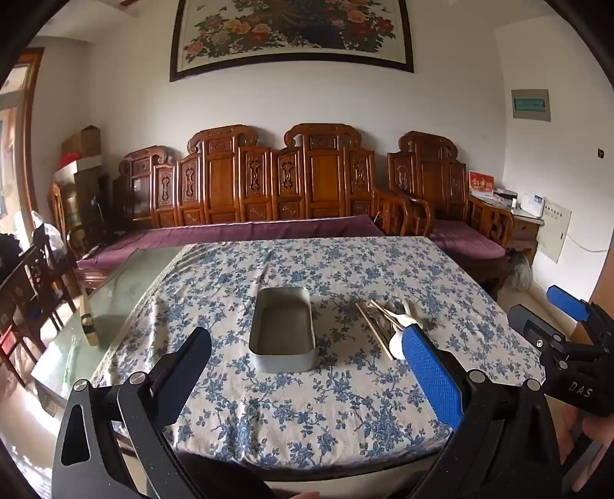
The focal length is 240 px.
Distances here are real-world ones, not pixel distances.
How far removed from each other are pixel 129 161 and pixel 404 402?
2.194 m

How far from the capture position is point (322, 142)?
1.443 metres

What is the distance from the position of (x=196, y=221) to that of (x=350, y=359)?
1.501 meters

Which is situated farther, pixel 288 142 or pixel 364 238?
pixel 288 142

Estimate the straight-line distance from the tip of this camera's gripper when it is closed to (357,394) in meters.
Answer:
0.317

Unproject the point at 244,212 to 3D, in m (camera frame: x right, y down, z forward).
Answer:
(-0.423, -0.336, 1.552)

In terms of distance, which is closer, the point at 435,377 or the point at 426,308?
the point at 435,377

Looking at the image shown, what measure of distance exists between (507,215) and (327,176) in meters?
1.249

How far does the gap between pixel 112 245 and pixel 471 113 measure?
2.980 metres

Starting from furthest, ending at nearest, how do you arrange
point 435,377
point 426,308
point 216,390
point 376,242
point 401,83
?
point 401,83 → point 376,242 → point 426,308 → point 216,390 → point 435,377

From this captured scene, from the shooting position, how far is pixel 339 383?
385mm

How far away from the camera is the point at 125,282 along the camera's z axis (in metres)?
0.674

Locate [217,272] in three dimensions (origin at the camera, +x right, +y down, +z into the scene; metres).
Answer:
(-0.292, 0.038, 0.740)

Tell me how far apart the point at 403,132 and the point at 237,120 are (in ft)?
3.935

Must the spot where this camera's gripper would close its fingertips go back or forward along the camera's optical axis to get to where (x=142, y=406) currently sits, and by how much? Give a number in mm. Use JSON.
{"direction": "back", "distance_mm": 79}

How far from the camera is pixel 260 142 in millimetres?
1474

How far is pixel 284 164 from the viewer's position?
4.870ft

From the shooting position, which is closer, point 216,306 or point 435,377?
point 435,377

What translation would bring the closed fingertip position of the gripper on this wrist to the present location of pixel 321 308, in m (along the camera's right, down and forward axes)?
(0.038, 0.082, 0.449)

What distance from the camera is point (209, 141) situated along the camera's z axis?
140.3 cm

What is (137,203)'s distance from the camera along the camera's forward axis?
59.36 inches

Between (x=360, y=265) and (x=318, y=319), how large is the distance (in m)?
0.299

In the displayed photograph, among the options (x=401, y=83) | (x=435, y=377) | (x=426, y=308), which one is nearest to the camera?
(x=435, y=377)

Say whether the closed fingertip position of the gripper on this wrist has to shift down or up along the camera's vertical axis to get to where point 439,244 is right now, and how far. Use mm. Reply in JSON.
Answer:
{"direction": "up", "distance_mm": 125}

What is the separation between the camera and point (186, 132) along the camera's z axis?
1.394m

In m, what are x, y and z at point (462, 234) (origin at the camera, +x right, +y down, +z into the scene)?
(0.987, -0.170, 1.253)

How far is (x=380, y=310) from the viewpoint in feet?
1.799
